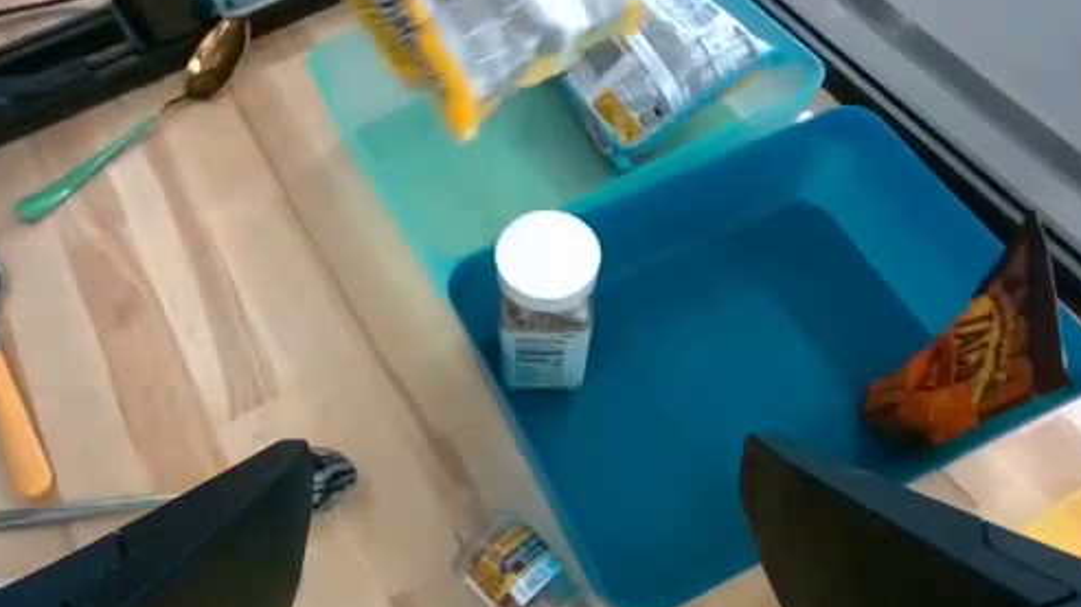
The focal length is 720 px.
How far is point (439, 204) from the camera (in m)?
0.46
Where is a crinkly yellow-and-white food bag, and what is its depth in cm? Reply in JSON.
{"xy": [483, 31], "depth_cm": 27.4}
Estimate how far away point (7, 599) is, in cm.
6.1
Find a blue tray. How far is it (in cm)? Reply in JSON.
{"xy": [799, 257], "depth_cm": 42.2}
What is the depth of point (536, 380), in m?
0.37
